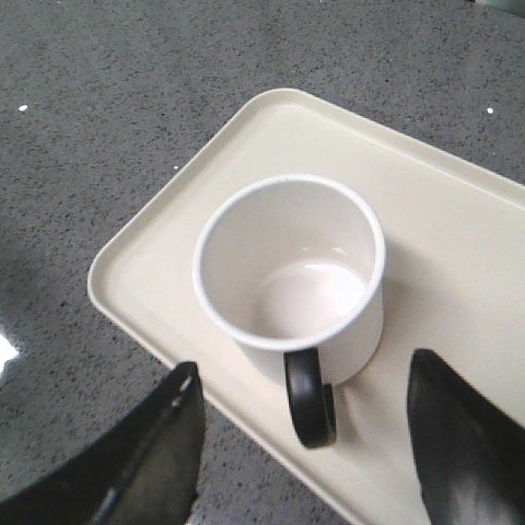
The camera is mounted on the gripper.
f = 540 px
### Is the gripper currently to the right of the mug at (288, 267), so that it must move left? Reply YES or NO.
YES

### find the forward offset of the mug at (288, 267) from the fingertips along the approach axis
22.7 centimetres

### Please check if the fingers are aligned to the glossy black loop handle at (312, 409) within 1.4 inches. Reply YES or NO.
NO

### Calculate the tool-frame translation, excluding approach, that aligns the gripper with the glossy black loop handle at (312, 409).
right by 0.1 centimetres, then down by 7.8 centimetres

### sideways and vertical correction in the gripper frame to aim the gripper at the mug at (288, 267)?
left by 1.3 centimetres, then down by 6.3 centimetres

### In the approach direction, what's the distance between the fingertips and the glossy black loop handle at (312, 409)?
9.9 centimetres

